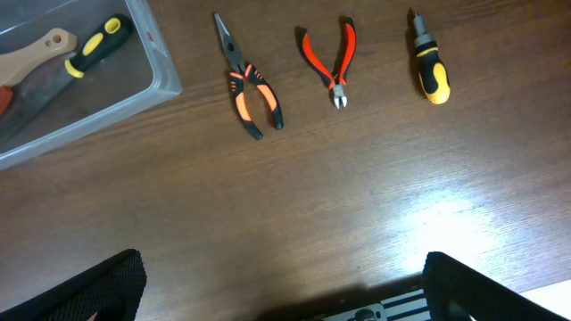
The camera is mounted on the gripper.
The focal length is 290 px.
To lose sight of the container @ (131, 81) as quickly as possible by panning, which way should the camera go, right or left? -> right
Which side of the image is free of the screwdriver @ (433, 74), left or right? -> left
